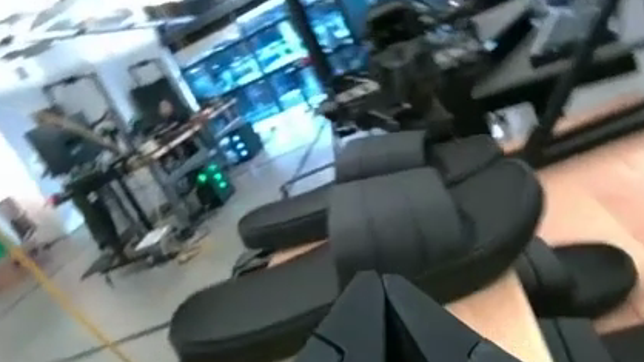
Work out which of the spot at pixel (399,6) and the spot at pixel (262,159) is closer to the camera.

the spot at pixel (399,6)

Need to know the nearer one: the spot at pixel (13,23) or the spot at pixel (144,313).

the spot at pixel (144,313)

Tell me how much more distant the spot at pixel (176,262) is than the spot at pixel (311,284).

3.60 meters

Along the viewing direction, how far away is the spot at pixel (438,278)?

0.28 meters

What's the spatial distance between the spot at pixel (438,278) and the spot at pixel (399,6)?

0.40 meters

